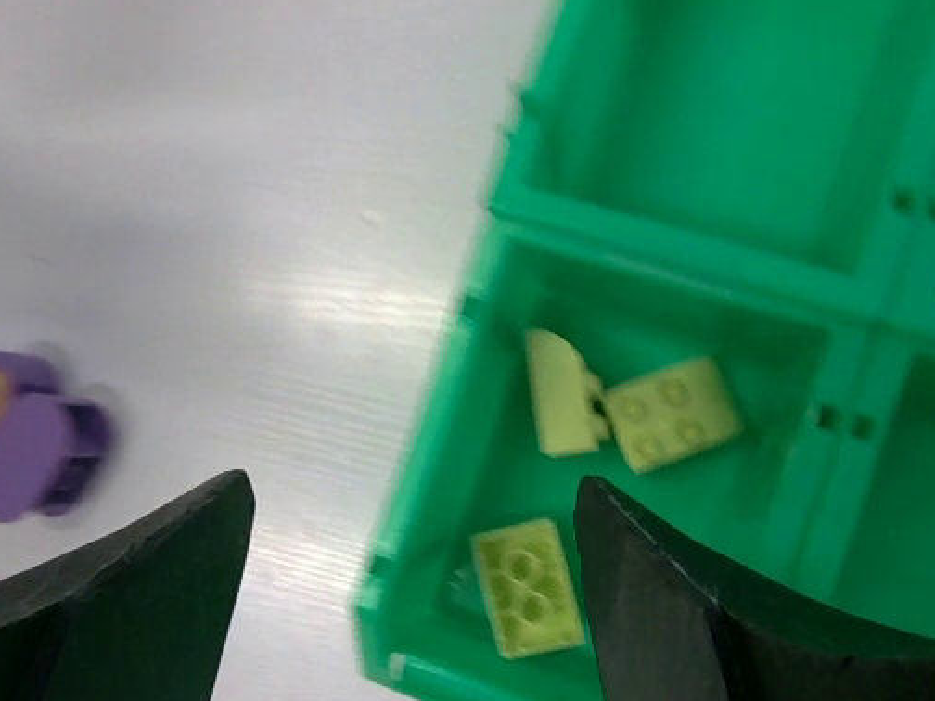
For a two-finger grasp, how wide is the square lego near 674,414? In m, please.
Approximately 0.043 m.
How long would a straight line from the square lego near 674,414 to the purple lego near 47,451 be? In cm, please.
Approximately 25.9 cm.
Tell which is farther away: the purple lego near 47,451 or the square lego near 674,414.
The purple lego.
